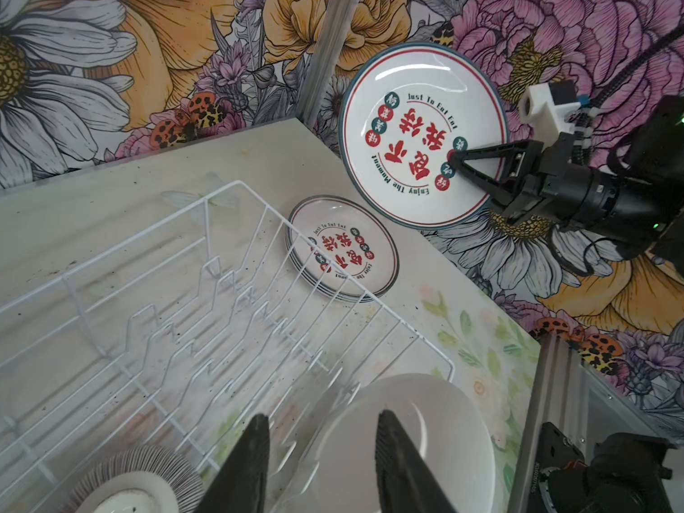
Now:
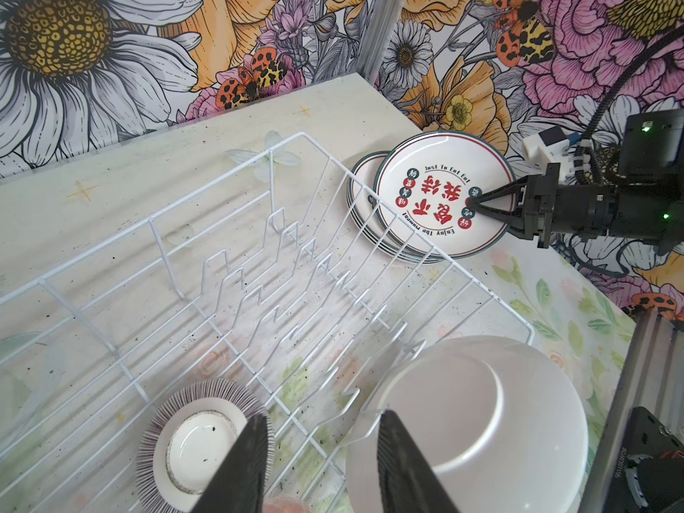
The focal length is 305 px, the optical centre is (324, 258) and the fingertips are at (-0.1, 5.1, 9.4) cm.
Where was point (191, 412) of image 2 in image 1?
[107, 494]
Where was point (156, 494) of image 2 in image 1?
out of view
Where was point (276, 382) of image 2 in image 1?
[210, 441]
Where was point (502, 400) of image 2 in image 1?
[426, 437]
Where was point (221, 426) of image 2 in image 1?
[143, 505]
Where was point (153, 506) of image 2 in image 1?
out of view
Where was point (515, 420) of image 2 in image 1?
[439, 454]
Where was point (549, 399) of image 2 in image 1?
[464, 432]
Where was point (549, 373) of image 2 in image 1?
[463, 407]
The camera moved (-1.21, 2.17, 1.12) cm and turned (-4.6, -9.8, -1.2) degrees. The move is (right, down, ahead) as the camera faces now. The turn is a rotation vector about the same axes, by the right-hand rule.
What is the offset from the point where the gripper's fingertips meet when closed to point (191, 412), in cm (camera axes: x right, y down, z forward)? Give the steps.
Same point in image 1: (107, 494)
Lens distortion: small, but non-square pixels can throw off triangulation
Depth: about 23.9 cm
Right of the camera: about -10.5 cm
Down from the camera: about 11.4 cm
Offset = (right, down, depth) - fingertips = (-10.5, 11.4, 23.9) - (-0.1, 5.1, 9.4) = (-10.4, 6.3, 14.5) cm
Between the fingers? no
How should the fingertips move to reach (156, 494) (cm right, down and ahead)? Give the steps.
Same point in image 1: out of view, so can't triangulate
Depth: about 21.6 cm
Right of the camera: about -11.9 cm
Down from the camera: about 15.7 cm
Offset = (right, down, depth) - fingertips = (-11.9, 15.7, 21.6) - (-0.1, 5.1, 9.4) = (-11.8, 10.6, 12.2) cm
Between the fingers? no
